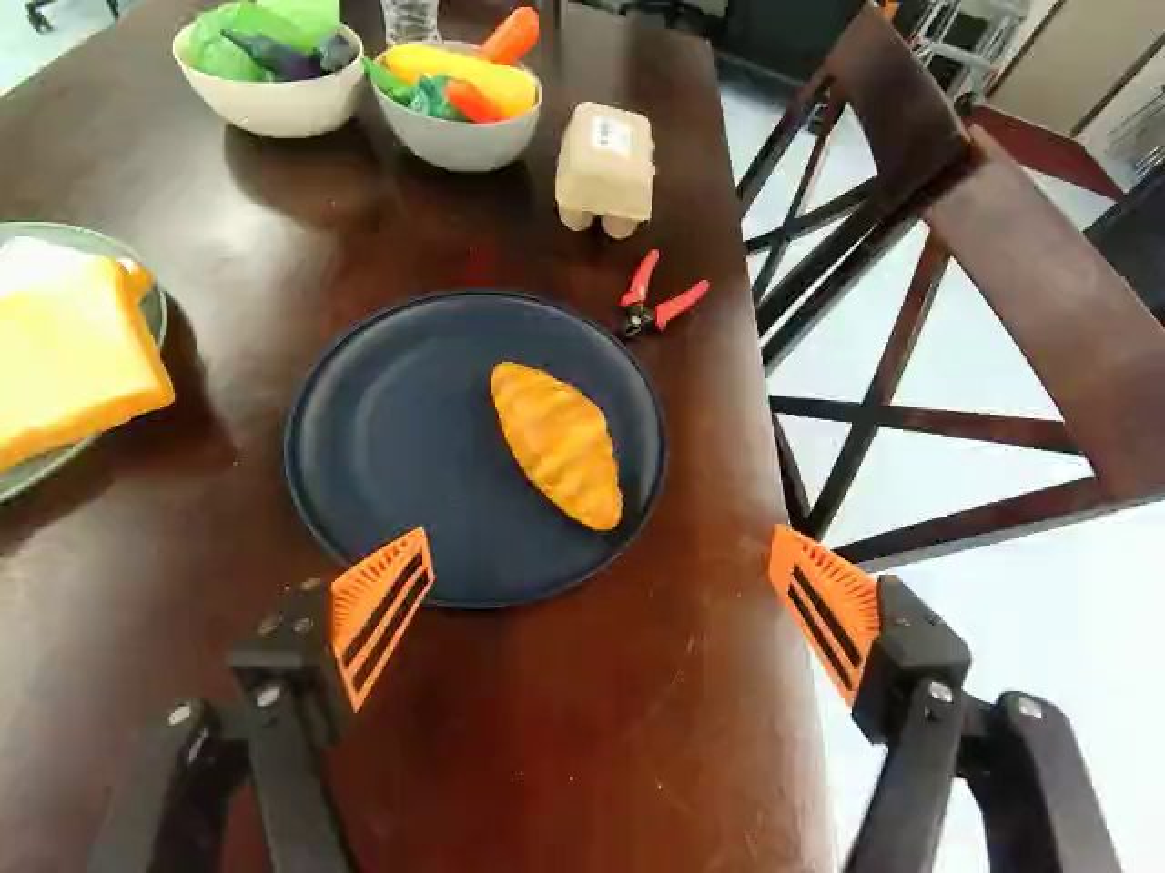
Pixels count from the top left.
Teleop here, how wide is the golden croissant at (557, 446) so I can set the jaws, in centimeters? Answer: about 6.6 cm
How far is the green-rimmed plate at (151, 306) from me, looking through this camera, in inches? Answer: about 12.1 in
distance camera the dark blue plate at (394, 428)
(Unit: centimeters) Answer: about 31.3 cm
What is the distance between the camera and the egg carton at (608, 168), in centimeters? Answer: about 40.8 cm
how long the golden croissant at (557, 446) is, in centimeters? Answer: about 12.0 cm
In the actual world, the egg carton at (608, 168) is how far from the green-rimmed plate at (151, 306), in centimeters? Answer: about 38.6 cm
